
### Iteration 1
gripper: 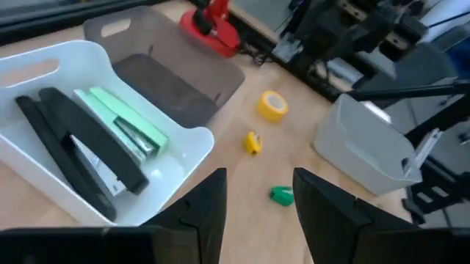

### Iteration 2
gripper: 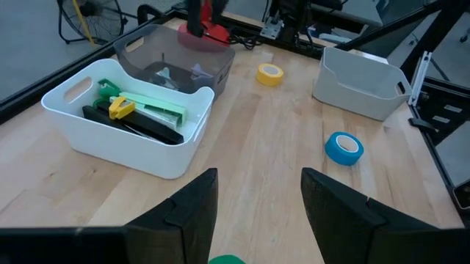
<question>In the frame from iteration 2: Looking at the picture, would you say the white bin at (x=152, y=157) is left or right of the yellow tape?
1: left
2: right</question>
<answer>1</answer>
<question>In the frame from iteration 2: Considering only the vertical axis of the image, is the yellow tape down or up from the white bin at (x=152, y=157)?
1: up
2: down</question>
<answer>1</answer>
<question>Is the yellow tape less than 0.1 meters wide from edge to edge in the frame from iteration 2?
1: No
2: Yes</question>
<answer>2</answer>
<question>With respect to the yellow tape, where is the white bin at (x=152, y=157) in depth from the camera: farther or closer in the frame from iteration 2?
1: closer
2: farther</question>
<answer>1</answer>
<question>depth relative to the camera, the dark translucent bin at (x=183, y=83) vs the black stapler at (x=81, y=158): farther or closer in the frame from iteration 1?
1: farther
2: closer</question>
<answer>1</answer>
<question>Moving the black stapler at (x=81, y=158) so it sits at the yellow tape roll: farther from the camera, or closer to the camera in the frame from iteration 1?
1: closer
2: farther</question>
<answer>2</answer>
